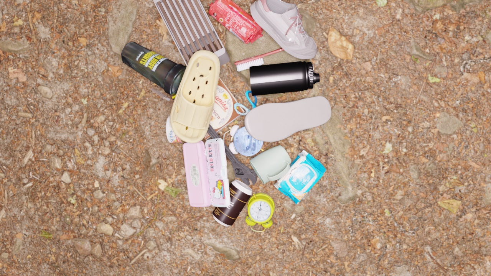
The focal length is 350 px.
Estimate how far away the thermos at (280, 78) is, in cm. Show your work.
Opposite edges: (250, 81), (318, 74)
Physical size across the view ≈ 20.1 cm
Size in the image = √((318 - 250)² + (81 - 74)²) = 68 px
Depth = focal length × physical size / size in the image = 350 × 20.1 / 68 = 103.5 cm
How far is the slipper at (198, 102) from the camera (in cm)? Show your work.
Opposite edges: (208, 50), (184, 141)
Physical size across the view ≈ 25.3 cm
Size in the image = √((208 - 184)² + (141 - 50)²) = 94 px
Depth = focal length × physical size / size in the image = 350 × 25.3 / 94 = 94.2 cm
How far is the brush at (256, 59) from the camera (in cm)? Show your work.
Opposite edges: (234, 64), (283, 50)
Physical size across the view ≈ 15.3 cm
Size in the image = √((283 - 234)² + (64 - 50)²) = 51 px
Depth = focal length × physical size / size in the image = 350 × 15.3 / 51 = 105.0 cm
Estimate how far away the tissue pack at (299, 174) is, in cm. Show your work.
Opposite edges: (315, 159), (286, 195)
Physical size across the view ≈ 13.8 cm
Size in the image = √((315 - 286)² + (195 - 159)²) = 46 px
Depth = focal length × physical size / size in the image = 350 × 13.8 / 46 = 105.0 cm
